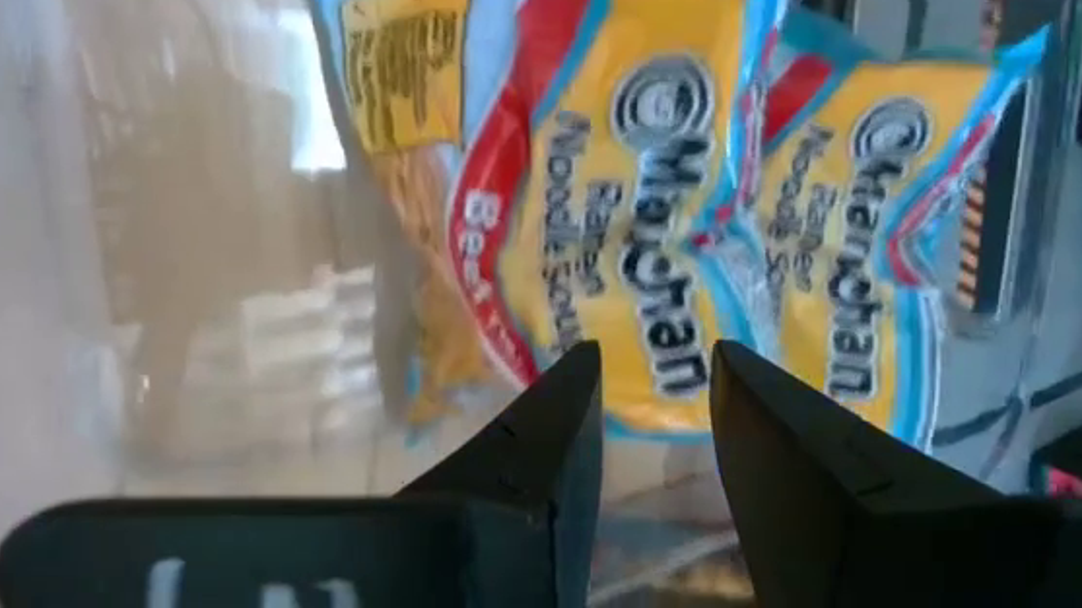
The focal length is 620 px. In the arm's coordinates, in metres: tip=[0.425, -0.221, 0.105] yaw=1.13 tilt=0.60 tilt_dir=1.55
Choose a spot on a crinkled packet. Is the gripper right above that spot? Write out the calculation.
Crinkled packet: at (544, 43)
Where the gripper would land: (551, 319)
Offset right in the picture ≈ 0.001 m
Offset up in the picture ≈ 0.065 m
Picture right, in the arm's axes = (cos(yaw), sin(yaw)) = (cos(1.13), sin(1.13)) = (0.427, 0.904)
Picture up, in the arm's axes = (-sin(yaw), cos(yaw)) = (-0.904, 0.427)
Move = offset right · picture right + offset up · picture up = 0.001 · (0.427, 0.904) + 0.065 · (-0.904, 0.427) = (-0.058, 0.029) m
New position = tip + move = (0.425, -0.221) + (-0.058, 0.029) = (0.367, -0.192) m
Distance to move = √((-0.058)² + 0.029²) = 0.065 m
Lined up (within 0.02 m)? 0.065 ≥ 0.02, so no
